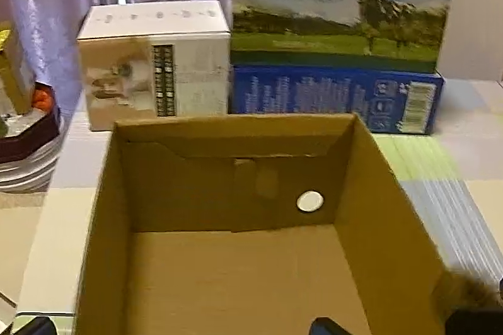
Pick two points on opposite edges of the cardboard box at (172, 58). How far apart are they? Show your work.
Actual size: about 18.0 cm
Endpoints: (82, 70), (228, 51)
Size in the image = sqrt((228 - 82)^2 + (70 - 51)^2) = 147 px
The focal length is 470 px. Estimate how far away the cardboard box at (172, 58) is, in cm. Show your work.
Distance from the camera = focal length * actual size / size in the image = 470 * 18.0 / 147 = 57.6 cm
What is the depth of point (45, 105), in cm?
114.2
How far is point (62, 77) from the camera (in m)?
1.655
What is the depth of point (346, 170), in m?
0.416
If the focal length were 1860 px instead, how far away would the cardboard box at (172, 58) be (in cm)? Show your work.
Distance from the camera = focal length * actual size / size in the image = 1860 * 18.0 / 147 = 227.8 cm
